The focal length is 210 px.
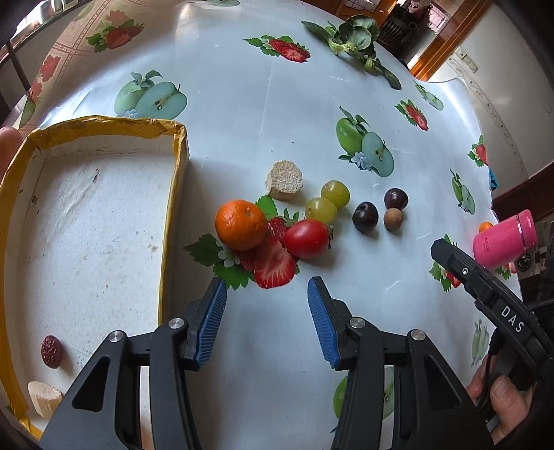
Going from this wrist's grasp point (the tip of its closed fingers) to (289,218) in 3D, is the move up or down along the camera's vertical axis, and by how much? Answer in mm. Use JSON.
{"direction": "up", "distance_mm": 42}

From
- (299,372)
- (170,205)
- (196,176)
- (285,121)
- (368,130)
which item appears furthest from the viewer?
(368,130)

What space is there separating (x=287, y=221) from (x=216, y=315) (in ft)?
0.337

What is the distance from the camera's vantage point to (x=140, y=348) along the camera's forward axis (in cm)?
6.3

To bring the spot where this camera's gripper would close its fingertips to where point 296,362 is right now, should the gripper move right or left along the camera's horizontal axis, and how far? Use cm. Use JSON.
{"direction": "right", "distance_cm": 2.3}

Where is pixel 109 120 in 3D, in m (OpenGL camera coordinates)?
(-0.130, 0.088, -0.124)

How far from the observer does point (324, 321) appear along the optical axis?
8.4cm

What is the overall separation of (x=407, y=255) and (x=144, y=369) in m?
0.264

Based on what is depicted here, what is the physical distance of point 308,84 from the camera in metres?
0.213

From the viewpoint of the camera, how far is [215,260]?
0.499 feet

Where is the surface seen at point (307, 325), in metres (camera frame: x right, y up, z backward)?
(0.031, -0.075, -0.150)

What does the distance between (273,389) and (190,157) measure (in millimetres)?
201

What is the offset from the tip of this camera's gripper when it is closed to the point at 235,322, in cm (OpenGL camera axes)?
(-2.2, -3.3, -1.0)

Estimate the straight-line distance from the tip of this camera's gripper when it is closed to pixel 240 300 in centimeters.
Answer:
3.1

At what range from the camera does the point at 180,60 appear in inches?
7.08

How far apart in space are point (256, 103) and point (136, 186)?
0.465ft

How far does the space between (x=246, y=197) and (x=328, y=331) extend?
0.124 meters

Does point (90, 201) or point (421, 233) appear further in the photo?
point (421, 233)

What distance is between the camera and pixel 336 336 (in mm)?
70

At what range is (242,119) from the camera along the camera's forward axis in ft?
0.621

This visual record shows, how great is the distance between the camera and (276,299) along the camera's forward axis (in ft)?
0.501

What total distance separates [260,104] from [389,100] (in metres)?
0.237

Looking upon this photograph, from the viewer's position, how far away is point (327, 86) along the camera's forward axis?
222mm

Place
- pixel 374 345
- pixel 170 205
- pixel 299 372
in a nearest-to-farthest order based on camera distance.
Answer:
1. pixel 374 345
2. pixel 170 205
3. pixel 299 372

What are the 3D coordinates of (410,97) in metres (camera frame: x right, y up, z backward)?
(0.286, 0.258, -0.292)

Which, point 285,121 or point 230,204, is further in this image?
point 285,121

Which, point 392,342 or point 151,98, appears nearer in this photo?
point 392,342
